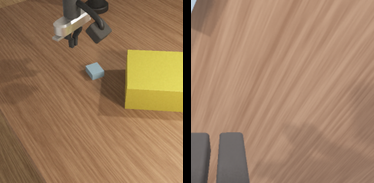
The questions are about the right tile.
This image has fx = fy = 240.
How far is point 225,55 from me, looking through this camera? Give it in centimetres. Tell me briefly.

Point 225,55 sits about 16.4 cm away.

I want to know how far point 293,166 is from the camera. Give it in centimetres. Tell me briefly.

It's about 26.0 cm away.

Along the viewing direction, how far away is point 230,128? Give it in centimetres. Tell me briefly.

Close to 21.0 cm.

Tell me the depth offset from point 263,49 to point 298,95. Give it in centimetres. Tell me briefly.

3.3 cm more distance.

